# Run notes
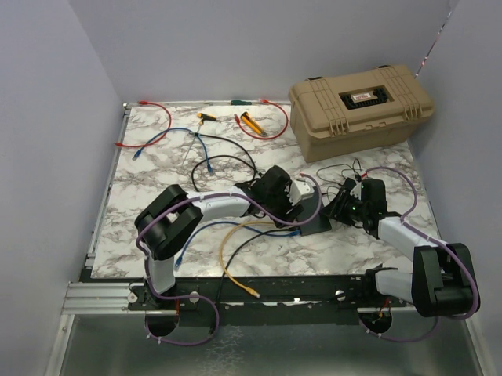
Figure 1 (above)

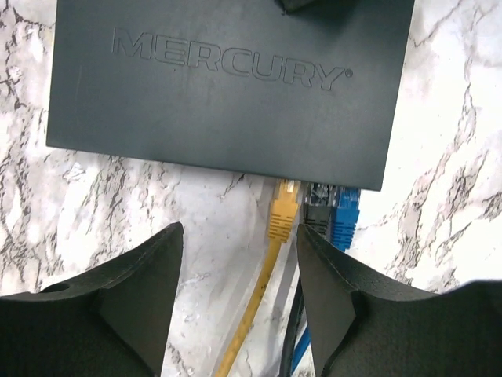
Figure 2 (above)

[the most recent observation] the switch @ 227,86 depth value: 0.140 m
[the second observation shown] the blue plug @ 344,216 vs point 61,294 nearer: point 61,294
